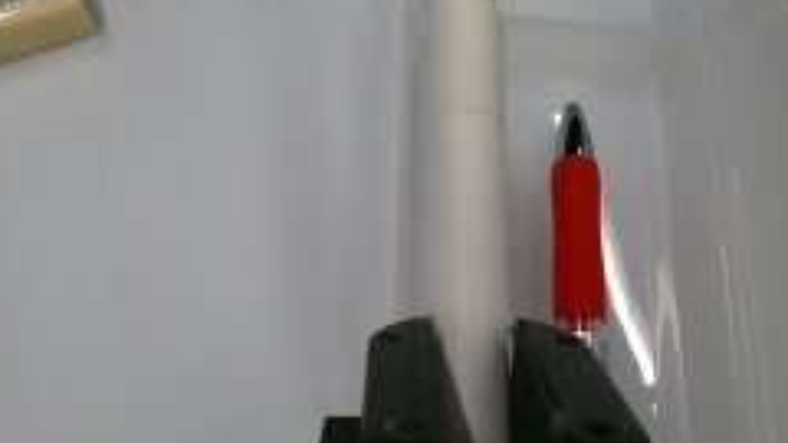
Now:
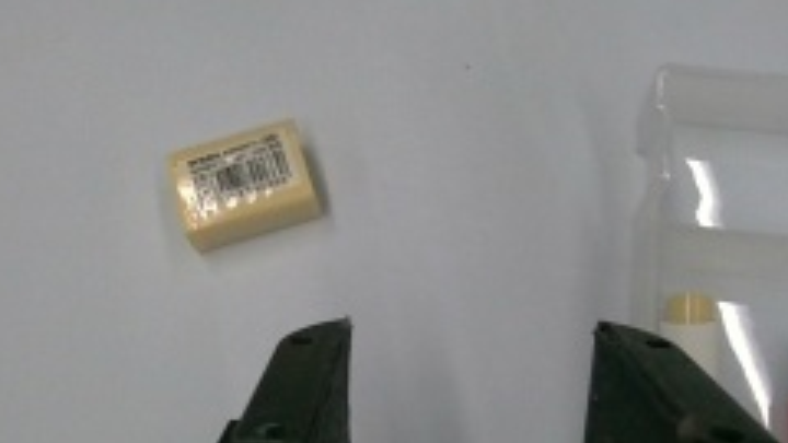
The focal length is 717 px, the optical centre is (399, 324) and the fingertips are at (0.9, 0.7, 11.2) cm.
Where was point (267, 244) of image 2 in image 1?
[40, 59]
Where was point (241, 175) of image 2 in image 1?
out of view
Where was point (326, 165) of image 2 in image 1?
out of view
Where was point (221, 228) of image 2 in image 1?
out of view
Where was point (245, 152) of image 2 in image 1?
out of view
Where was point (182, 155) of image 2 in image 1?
out of view
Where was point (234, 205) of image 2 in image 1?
out of view
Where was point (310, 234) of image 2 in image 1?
[85, 48]
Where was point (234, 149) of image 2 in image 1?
out of view
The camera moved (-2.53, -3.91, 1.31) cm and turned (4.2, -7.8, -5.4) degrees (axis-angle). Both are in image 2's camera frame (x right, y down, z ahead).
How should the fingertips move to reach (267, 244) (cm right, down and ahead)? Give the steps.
Match in image 1: (40, 59)
Lens distortion: small
Corrected for the turn = (40, 59) rotated by (-4.2, 7.8, 5.4) degrees = (183, 104)
Parallax in y = 104 - 244 = -140 px
Pixels from centre = 104 - 324 = -220 px
Depth = (focal length * move down - pixels from centre * move ahead) / parallax = (717 * (-3.91) - (-220) * 1.31) / (-140) = (-2803.47 - (-288.2)) / (-140) = -2515.27 / (-140) = 18.0 cm
Right of the camera = (x - centre x) * depth / focal length = (267 - 399) * 18.0 / 717 = -3.3 cm
Down from the camera = (y - centre y) * depth / focal length = (244 - 324) * 18.0 / 717 = -2.0 cm
From the fingertips = (right, down, depth) - fingertips = (-3.3, -2.0, 18.0) - (0.9, 0.7, 11.2) = (-4.2, -2.7, 6.8) cm
Between the fingers? no
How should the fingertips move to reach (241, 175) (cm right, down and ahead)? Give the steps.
Match in image 1: out of view, so can't triangulate
Estimated depth ≈ 17.0 cm
Right of the camera = (x - centre x) * depth / focal length = (241 - 399) * 17.0 / 717 = -3.7 cm
Down from the camera = (y - centre y) * depth / focal length = (175 - 324) * 17.0 / 717 = -3.5 cm
From the fingertips = (right, down, depth) - fingertips = (-3.7, -3.5, 17.0) - (0.9, 0.7, 11.2) = (-4.6, -4.2, 5.8) cm
Between the fingers? no
